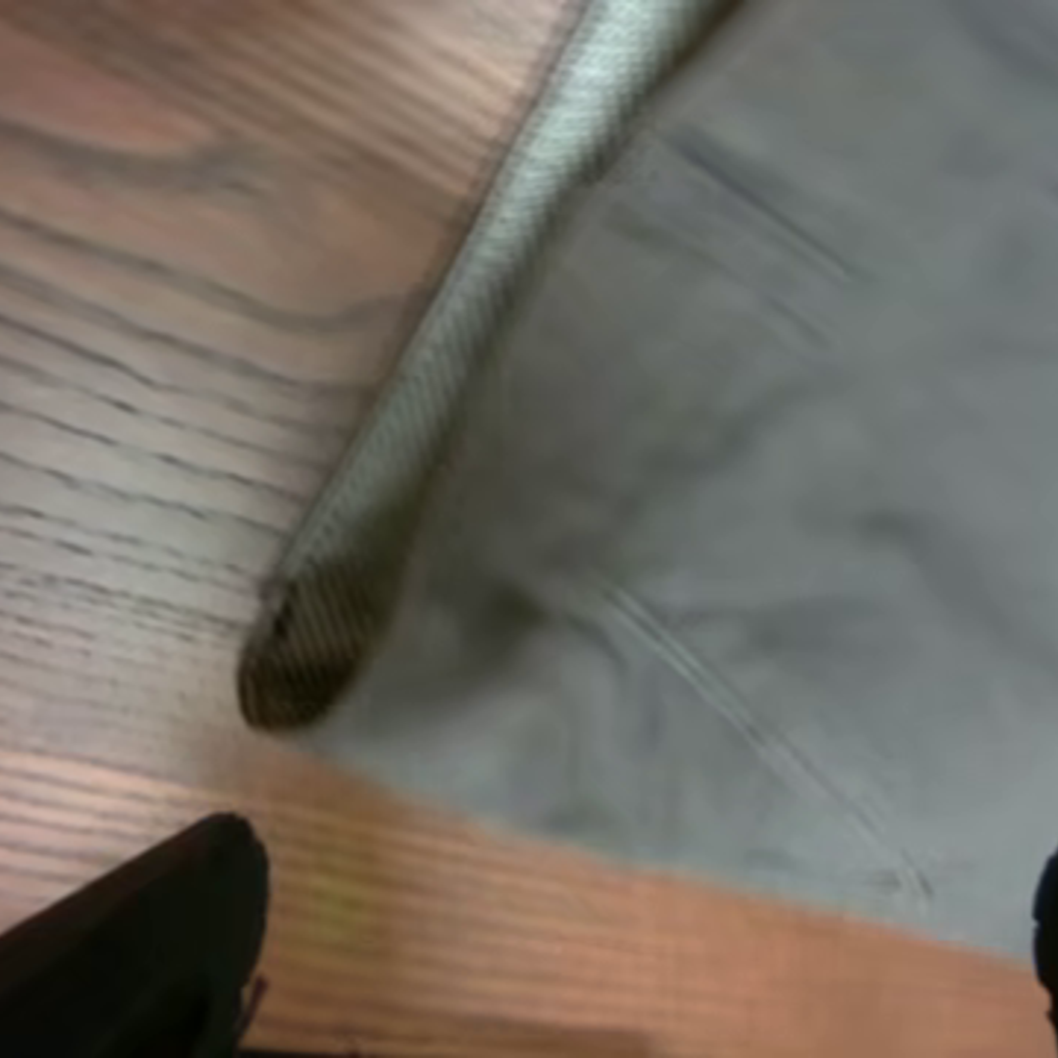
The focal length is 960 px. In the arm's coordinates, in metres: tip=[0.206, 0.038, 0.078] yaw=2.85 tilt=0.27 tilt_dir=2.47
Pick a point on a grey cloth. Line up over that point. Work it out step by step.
Grey cloth: pixel (1012, 515)
Going straight down, the gripper lands at: (529, 458)
Gap right in the image: about 0.103 m
Gap up in the image: about -0.027 m
Image right, in the arm's axes = (cos(yaw), sin(yaw)) = (cos(2.85), sin(2.85)) = (-0.958, 0.287)
Image up, in the arm's axes = (-sin(yaw), cos(yaw)) = (-0.287, -0.958)
Move = gap right * image right + gap up * image up = 0.103 * (-0.958, 0.287) + (-0.027) * (-0.287, -0.958) = (-0.091, 0.055) m
New position = tip + move = (0.206, 0.038) + (-0.091, 0.055) = (0.115, 0.093) m
Distance to move = sqrt((-0.091)^2 + 0.055^2) = 0.106 m
Lined up to begin with (within 0.02 m)? 0.106 >= 0.02, so no
